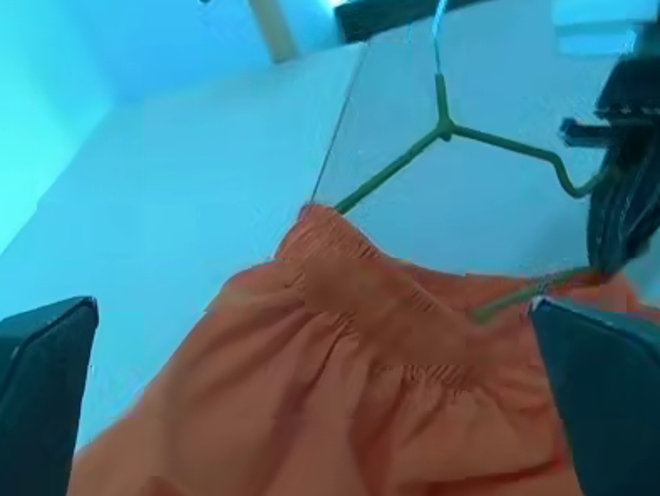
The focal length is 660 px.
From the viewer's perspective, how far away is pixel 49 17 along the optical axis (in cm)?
87.3

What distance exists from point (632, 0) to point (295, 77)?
0.536 m

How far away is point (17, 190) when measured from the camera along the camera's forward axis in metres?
0.782

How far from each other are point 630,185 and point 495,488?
162mm

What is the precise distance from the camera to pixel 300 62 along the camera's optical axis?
85.2 centimetres

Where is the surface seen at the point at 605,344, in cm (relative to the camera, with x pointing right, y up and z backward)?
(3.6, -1.3, -9.1)

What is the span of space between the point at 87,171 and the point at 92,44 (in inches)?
8.54

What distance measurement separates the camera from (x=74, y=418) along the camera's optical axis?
0.089 meters

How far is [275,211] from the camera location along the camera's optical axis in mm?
609

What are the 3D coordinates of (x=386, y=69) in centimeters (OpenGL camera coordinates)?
(5.9, 19.6, -74.8)

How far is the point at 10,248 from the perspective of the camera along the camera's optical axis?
76.3 cm

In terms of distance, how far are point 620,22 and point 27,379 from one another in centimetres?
33.2

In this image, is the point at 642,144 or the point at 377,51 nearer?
the point at 642,144

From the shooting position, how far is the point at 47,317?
0.281 ft

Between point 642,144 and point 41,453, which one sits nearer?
point 41,453

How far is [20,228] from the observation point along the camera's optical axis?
78.4cm

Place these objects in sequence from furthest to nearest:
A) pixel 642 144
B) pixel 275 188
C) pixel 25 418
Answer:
pixel 275 188, pixel 642 144, pixel 25 418

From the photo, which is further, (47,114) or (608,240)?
(47,114)

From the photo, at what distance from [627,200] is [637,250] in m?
0.027

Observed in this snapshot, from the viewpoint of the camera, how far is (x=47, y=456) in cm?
7.6

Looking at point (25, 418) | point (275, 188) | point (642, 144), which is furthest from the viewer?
point (275, 188)

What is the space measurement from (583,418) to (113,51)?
101.3cm

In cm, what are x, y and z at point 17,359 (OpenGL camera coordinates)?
(-3.6, -1.3, -7.2)
